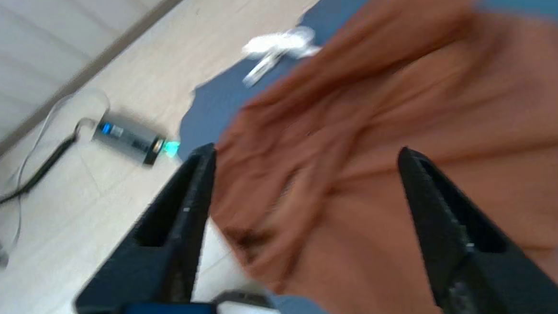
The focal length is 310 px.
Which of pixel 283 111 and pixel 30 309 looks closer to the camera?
pixel 283 111

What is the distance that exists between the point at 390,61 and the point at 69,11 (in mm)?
1113

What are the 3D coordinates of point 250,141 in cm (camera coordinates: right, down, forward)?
(-2.7, -1.5, 29.2)

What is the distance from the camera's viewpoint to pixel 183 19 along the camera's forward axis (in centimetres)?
117.4

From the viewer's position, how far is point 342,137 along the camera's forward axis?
278 millimetres

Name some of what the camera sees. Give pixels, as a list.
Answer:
- rust-brown garment (404, 140)

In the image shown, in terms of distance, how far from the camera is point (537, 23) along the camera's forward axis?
26.0 cm

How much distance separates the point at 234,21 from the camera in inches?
43.65

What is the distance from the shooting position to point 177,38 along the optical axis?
115.9 cm

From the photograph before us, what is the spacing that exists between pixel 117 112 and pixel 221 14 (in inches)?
21.22

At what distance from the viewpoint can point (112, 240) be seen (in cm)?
106.5

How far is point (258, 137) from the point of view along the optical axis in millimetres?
294

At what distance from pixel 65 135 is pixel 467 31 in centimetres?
139.8

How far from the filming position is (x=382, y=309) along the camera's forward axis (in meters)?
0.254

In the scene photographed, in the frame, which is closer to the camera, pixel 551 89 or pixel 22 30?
pixel 551 89

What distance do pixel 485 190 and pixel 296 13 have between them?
0.964 m

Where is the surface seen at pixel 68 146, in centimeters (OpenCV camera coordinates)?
(-83.0, -4.0, 120.6)
